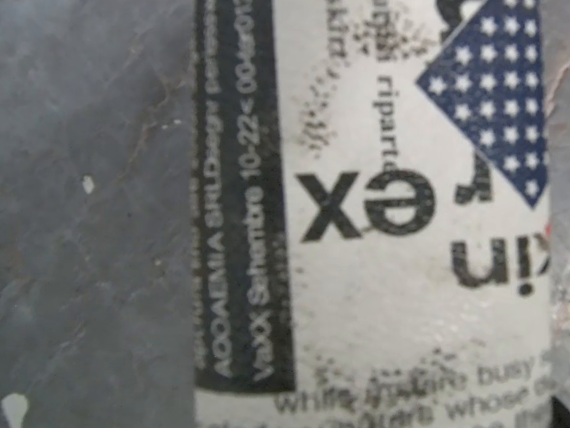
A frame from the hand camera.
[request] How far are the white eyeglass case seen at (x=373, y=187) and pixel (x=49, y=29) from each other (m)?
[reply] 0.096 m
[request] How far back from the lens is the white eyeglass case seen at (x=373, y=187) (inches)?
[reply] 2.4 in
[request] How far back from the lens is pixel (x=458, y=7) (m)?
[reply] 0.060 m
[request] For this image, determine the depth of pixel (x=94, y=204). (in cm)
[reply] 11.6 cm
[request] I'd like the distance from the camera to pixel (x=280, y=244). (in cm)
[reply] 6.4 cm
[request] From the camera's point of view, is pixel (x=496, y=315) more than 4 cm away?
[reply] yes
